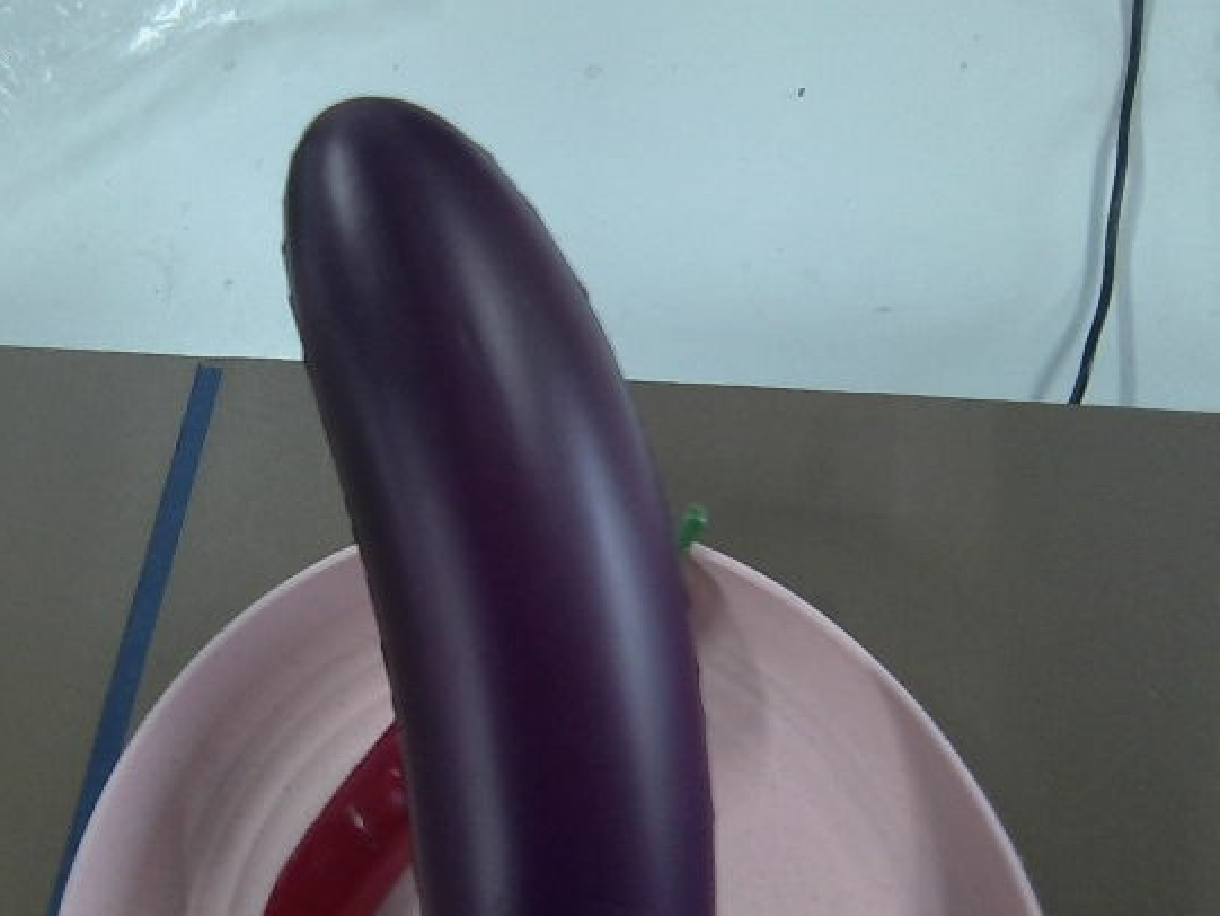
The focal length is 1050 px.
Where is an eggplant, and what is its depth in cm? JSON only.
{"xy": [494, 468], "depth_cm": 10.3}
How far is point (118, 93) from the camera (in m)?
0.535
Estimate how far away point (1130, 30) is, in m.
0.390
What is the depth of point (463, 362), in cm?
10.4
